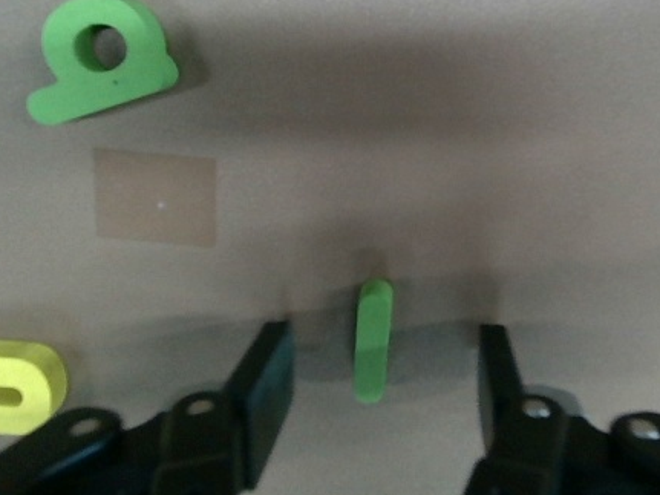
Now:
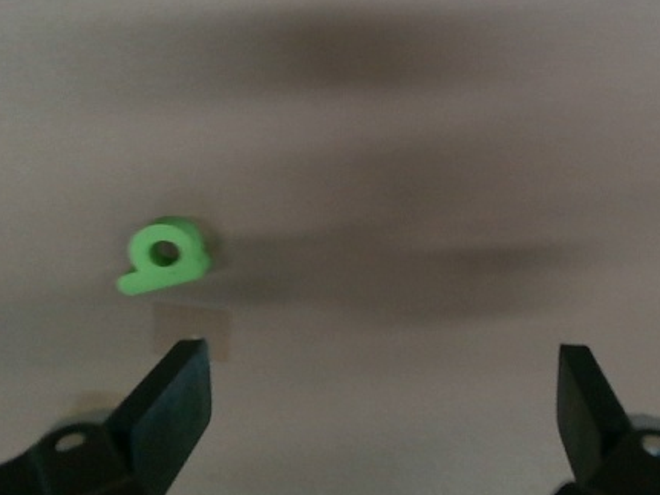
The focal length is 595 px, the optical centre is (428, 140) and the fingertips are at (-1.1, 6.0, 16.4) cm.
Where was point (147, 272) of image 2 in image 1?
[75, 82]
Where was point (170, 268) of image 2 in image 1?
[112, 74]
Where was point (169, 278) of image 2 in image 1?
[111, 92]
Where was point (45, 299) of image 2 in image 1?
out of view
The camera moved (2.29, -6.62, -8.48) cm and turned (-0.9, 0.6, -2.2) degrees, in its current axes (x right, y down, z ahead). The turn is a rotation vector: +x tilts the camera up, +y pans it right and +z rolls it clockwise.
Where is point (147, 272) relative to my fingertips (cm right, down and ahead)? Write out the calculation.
Same point in image 1: (75, 82)
Lens distortion: small
Without the rotation = (75, 82) rotated by (0.9, -0.6, 2.2) degrees = (69, 58)
Shift in y = 58 - 272 = -214 px
Pixels from centre = 58 - 140 = -82 px
Depth = (focal length × move down - pixels from centre × move ahead) / shift = (595 × (-6.62) - (-82) × (-8.48)) / (-214) = (-3938.9 - 695.36) / (-214) = -4634.26 / (-214) = 21.7 cm
Right of the camera = (x - centre x) × depth / focal length = (147 - 428) × 21.7 / 595 = -10.2 cm
Down from the camera = (y - centre y) × depth / focal length = (272 - 140) × 21.7 / 595 = 4.8 cm
Offset = (right, down, depth) - fingertips = (-10.2, 4.8, 21.7) - (-1.1, 6.0, 16.4) = (-9.1, -1.2, 5.3) cm
Between the fingers? no
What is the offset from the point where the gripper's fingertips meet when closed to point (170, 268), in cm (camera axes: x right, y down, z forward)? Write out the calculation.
Same point in image 1: (112, 74)
Lens distortion: small
Without the rotation = (112, 74) rotated by (0.9, -0.6, 2.2) degrees = (106, 52)
Shift in y = 52 - 268 = -216 px
Pixels from centre = 52 - 140 = -88 px
Depth = (focal length × move down - pixels from centre × move ahead) / shift = (595 × (-6.62) - (-88) × (-8.48)) / (-216) = (-3938.9 - 746.24) / (-216) = -4685.14 / (-216) = 21.7 cm
Right of the camera = (x - centre x) × depth / focal length = (170 - 428) × 21.7 / 595 = -9.4 cm
Down from the camera = (y - centre y) × depth / focal length = (268 - 140) × 21.7 / 595 = 4.7 cm
Offset = (right, down, depth) - fingertips = (-9.4, 4.7, 21.7) - (-1.1, 6.0, 16.4) = (-8.3, -1.3, 5.3) cm
Between the fingers? no
